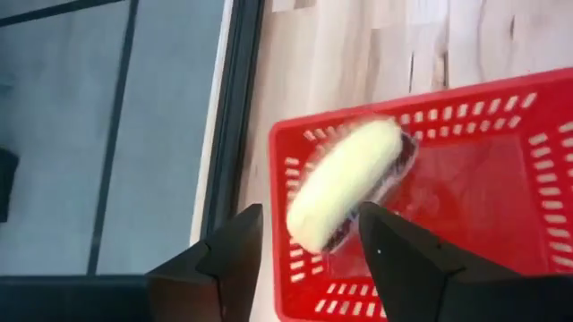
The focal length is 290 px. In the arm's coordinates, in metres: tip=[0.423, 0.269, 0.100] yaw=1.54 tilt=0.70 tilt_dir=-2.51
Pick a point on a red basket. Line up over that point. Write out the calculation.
Red basket: pixel (486, 186)
Spot straight below the gripper: (342, 214)
Error right in the image ≈ 0.069 m
Error up in the image ≈ 0.016 m
Image right, in the arm's axes = (cos(yaw), sin(yaw)) = (cos(1.54), sin(1.54)) = (0.031, 1.000)
Image up, in the arm's axes = (-sin(yaw), cos(yaw)) = (-1.000, 0.031)
Move = error right · image right + error up · image up = 0.069 · (0.031, 1.000) + 0.016 · (-1.000, 0.031) = (-0.014, 0.069) m
New position = tip + move = (0.423, 0.269) + (-0.014, 0.069) = (0.409, 0.338) m
Distance to move = √((-0.014)² + 0.069²) = 0.070 m
Lined up already (within 0.02 m)? 0.070 ≥ 0.02, so no
